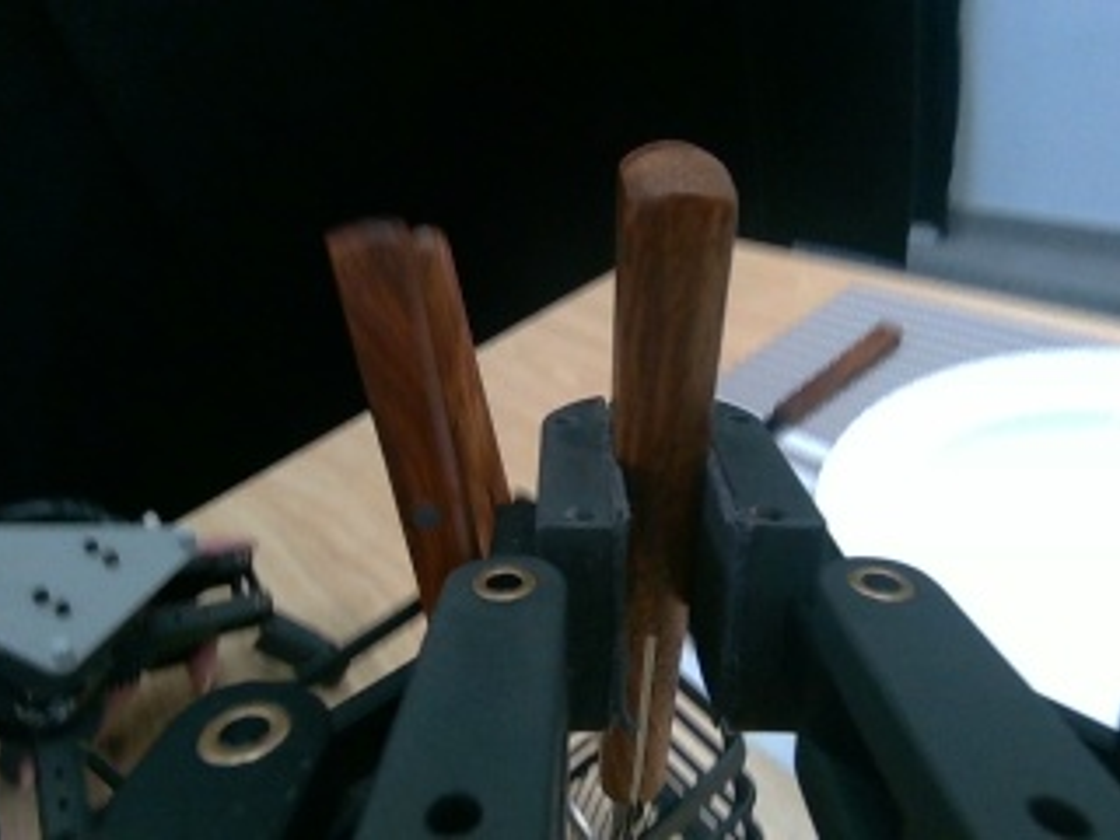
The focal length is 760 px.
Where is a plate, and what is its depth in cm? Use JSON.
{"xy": [1083, 481], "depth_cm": 31.9}
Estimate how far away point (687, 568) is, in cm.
9.1
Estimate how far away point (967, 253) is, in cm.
178.8
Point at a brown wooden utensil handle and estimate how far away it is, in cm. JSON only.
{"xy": [393, 260], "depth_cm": 15.4}
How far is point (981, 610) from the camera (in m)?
0.28
